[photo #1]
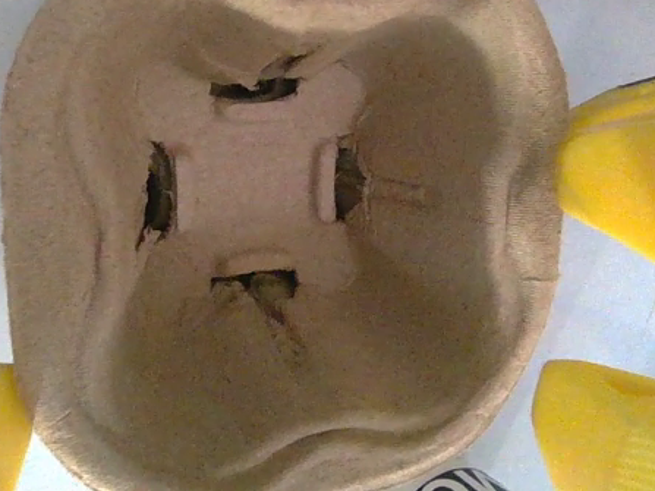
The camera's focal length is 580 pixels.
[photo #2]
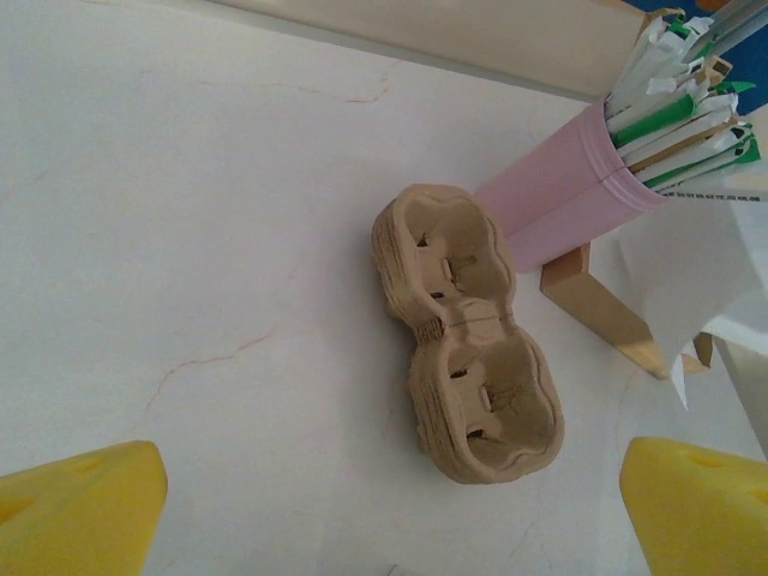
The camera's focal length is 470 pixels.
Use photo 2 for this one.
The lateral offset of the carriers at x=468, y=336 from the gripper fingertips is 5.5 centimetres right.
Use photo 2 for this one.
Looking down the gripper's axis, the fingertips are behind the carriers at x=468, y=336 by 21.0 centimetres.
